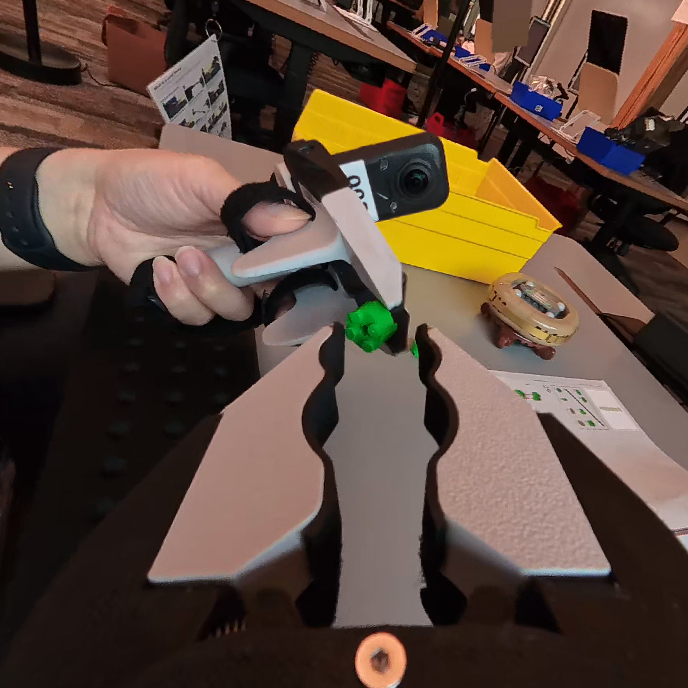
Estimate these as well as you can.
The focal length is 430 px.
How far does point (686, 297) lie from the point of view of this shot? around 344.5 cm
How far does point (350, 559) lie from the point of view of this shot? around 22.5 cm
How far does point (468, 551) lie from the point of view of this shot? around 6.5 cm
